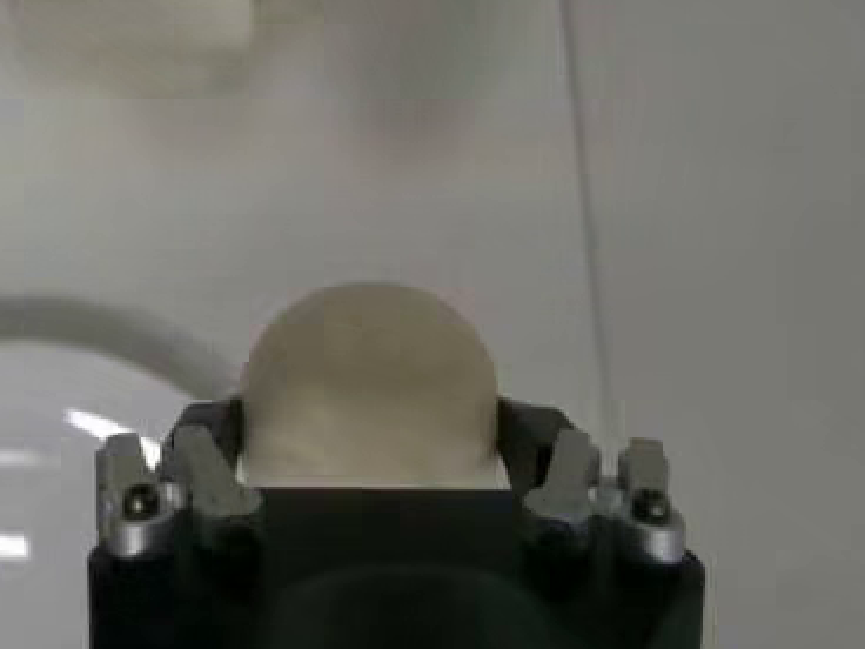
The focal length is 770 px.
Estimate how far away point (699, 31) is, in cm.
41.2
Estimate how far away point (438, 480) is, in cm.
20.9
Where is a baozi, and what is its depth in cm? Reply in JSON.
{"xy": [370, 386], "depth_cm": 21.5}
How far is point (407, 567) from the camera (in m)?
0.14
